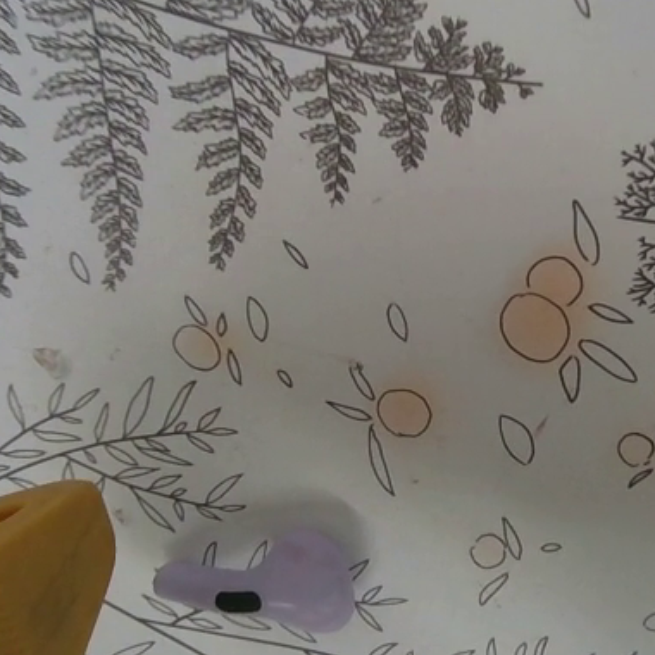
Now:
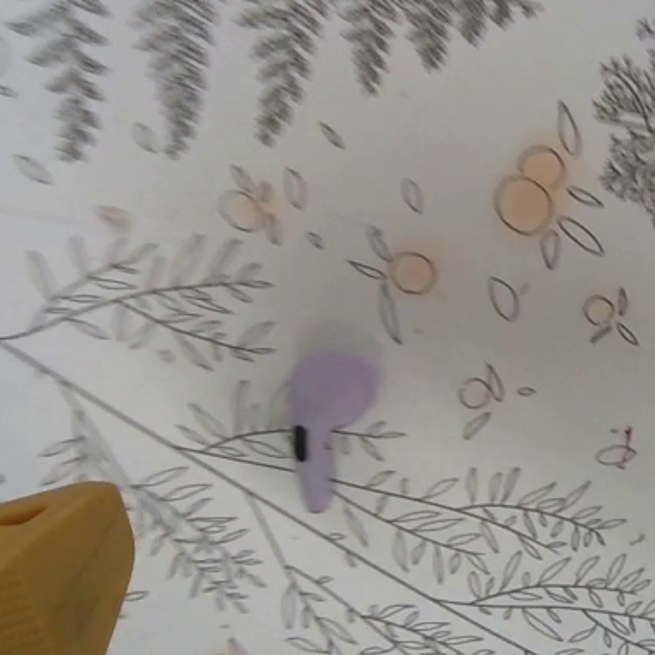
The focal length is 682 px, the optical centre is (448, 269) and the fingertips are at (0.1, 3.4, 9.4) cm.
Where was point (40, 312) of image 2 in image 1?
out of view
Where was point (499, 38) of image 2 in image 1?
[490, 126]
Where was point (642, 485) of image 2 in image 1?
out of view
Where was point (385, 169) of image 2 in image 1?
[362, 292]
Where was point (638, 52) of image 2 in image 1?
out of view
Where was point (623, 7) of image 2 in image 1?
[645, 79]
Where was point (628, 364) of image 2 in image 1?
out of view
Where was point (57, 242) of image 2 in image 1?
out of view
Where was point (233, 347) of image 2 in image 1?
[197, 504]
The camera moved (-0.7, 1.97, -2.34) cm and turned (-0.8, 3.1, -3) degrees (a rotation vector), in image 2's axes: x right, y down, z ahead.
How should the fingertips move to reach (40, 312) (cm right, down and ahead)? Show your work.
Same point in image 1: out of view, so can't triangulate
Estimated depth ≈ 13.3 cm
Right of the camera = (x - centre x) · depth / focal length = (40 - 448) · 13.3 / 682 = -8.0 cm
Down from the camera = (y - centre y) · depth / focal length = (312 - 269) · 13.3 / 682 = 0.8 cm
From the fingertips = (right, down, depth) - fingertips = (-8.0, 0.8, 13.3) - (0.1, 3.4, 9.4) = (-8.1, -2.6, 3.9) cm
Would closing now pinch that exact spot? no
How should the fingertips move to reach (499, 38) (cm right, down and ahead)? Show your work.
Same point in image 1: (490, 126)
Lens distortion: small
Corrected for the turn = (490, 126) rotated by (0.8, -3.1, 3) degrees = (461, 118)
Disparity in y = 118 - 38 = 80 px
Pixels from centre = 118 - 269 = -151 px
Depth = (focal length · move down - pixels from centre · move ahead) / disparity = (682 · 1.97 - (-151) · (-2.34)) / 80 = (1343.54 - 353.34) / 80 = 990.2 / 80 = 12.4 cm
Right of the camera = (x - centre x) · depth / focal length = (499 - 448) · 12.4 / 682 = 0.9 cm
Down from the camera = (y - centre y) · depth / focal length = (38 - 269) · 12.4 / 682 = -4.2 cm
From the fingertips = (right, down, depth) - fingertips = (0.9, -4.2, 12.4) - (0.1, 3.4, 9.4) = (0.8, -7.6, 3.0) cm
Would closing now pinch that exact spot? no
